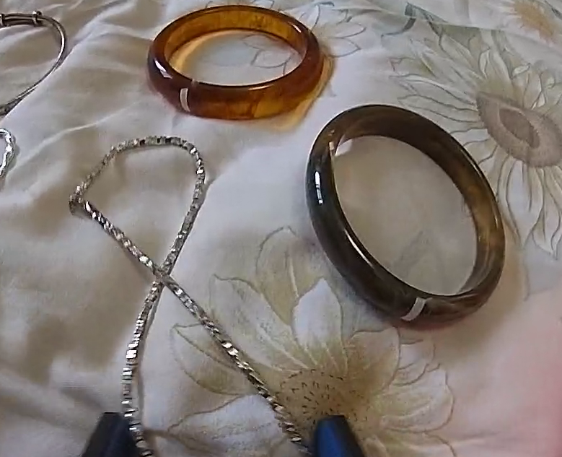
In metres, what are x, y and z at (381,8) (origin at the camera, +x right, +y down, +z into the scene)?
(0.060, -0.128, 0.230)

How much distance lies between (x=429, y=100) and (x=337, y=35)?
0.06 meters

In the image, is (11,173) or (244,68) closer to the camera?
(11,173)

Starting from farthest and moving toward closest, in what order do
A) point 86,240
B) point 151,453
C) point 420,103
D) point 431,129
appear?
point 420,103 → point 431,129 → point 86,240 → point 151,453

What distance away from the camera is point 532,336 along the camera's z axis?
12.7 centimetres

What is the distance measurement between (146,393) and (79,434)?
0.068ft

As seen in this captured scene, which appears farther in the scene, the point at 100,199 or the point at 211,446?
the point at 100,199

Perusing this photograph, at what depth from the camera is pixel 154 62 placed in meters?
0.18

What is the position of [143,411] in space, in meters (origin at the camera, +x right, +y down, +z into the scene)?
(-0.034, 0.046, 0.102)

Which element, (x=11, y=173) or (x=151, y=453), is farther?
(x=11, y=173)

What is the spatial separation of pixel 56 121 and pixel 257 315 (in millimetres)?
111

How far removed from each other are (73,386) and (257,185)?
8.4 cm

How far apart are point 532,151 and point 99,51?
0.644 feet

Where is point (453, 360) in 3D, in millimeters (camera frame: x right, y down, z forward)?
(51, 36, 119)

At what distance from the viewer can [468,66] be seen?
206mm

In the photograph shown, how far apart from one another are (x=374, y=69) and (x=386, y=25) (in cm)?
5.2

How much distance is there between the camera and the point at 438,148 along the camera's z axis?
156 millimetres

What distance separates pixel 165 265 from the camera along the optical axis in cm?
12.8

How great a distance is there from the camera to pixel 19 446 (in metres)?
0.09

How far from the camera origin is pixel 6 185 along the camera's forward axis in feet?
0.45

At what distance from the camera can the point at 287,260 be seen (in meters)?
0.13

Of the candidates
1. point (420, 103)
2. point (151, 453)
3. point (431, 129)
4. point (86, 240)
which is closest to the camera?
point (151, 453)

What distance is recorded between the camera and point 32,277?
119mm
